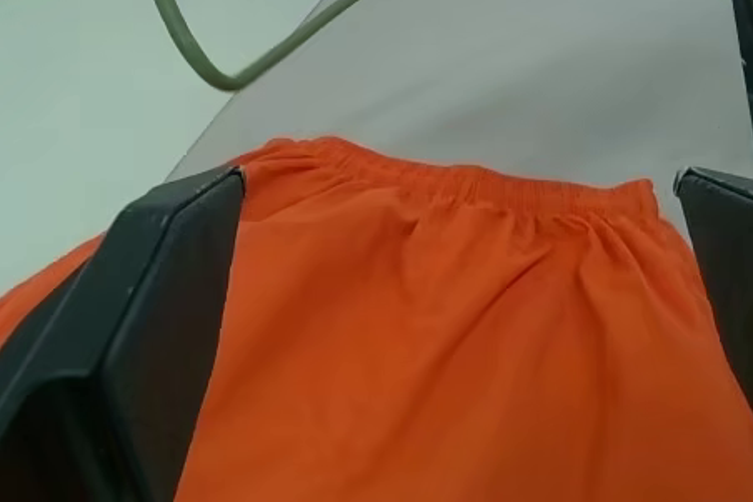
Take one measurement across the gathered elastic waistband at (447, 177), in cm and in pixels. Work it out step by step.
Physical span ≈ 21.7 cm
Opposite edges: (315, 159), (657, 206)
Span in pixels = √((657 - 315)² + (206 - 159)²) = 345 px
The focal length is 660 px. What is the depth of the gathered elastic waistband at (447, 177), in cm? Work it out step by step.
Depth = focal length · physical span / span in pixels = 660 · 21.7 / 345 = 41.5 cm
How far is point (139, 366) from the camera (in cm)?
6.5
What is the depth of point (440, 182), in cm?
43.7
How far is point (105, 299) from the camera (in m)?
0.066
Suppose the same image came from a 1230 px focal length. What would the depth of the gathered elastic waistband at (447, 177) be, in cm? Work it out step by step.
Depth = focal length · physical span / span in pixels = 1230 · 21.7 / 345 = 77.4 cm
